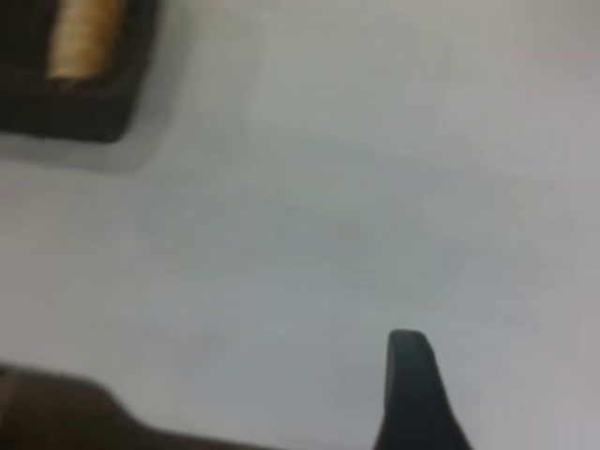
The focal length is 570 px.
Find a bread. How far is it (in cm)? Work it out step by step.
Position in the image: (85, 38)
Opposite edges: (51, 35), (116, 43)
Span in the image = sqrt((116 - 51)^2 + (43 - 35)^2) = 65 px
Real span: about 5.6 cm
Depth = focal length * real span / span in the image = 570 * 5.6 / 65 = 49.1 cm
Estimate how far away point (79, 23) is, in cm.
49.5
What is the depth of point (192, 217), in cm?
46.5
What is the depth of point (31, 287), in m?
0.434
